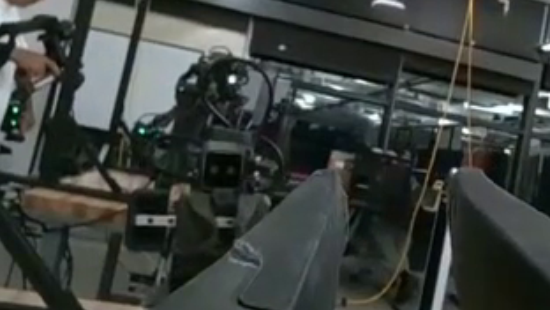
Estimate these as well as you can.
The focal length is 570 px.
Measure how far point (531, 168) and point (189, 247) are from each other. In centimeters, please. It's about 451.9 cm.
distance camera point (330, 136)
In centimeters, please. 446.6 cm or so.
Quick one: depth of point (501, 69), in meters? That's 4.556 m.
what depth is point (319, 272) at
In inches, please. Estimated at 3.0 in.
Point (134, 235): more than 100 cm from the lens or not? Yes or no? No
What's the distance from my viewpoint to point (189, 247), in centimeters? I'd say 59.1 cm.
